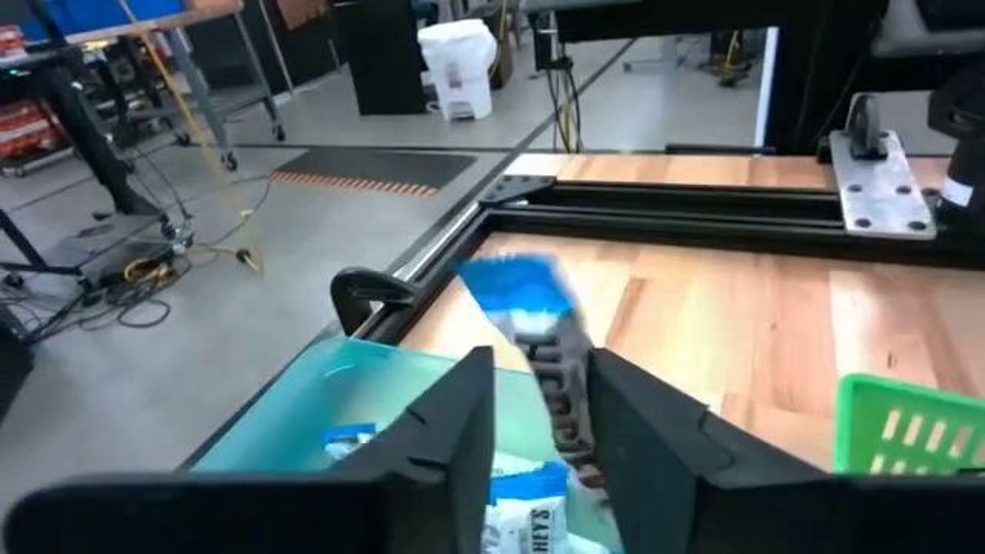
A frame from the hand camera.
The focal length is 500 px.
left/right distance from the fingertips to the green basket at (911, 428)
15.7 cm right
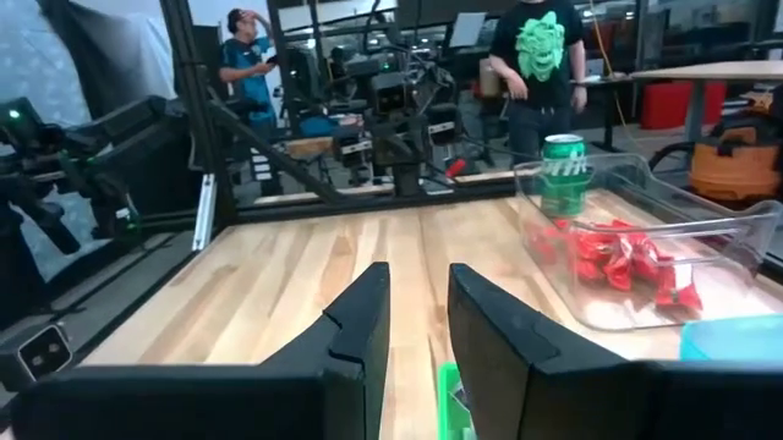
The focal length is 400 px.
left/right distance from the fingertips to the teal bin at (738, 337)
21.6 cm right
